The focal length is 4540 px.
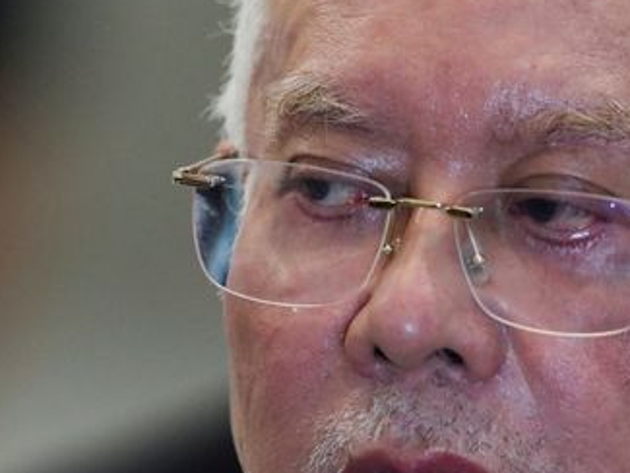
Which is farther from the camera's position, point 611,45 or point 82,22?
point 82,22

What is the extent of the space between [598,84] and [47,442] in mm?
2582

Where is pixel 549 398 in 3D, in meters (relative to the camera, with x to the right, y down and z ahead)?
(0.25, 0.17, 4.76)

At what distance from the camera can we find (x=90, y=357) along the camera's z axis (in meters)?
7.32

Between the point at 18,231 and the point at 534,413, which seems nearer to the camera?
the point at 534,413

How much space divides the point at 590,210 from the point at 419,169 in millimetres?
191

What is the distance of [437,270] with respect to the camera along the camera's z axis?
476cm

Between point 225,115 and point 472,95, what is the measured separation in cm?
90

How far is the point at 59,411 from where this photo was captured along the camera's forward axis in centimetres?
729

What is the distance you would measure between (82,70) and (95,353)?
1.51 ft

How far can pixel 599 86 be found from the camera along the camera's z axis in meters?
4.85

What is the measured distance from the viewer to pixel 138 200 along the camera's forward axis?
24.0 feet

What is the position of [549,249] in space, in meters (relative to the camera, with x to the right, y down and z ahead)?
(0.25, 0.01, 4.86)

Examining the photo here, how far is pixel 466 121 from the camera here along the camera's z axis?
15.8 feet

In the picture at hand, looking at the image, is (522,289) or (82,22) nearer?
(522,289)

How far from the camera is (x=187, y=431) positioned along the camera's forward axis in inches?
288

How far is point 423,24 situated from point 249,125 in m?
0.49

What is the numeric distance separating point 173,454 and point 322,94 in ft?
7.87

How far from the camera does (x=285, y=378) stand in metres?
4.90

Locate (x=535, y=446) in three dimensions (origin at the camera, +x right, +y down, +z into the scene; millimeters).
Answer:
(231, 220, 4748)

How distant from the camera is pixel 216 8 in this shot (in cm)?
730
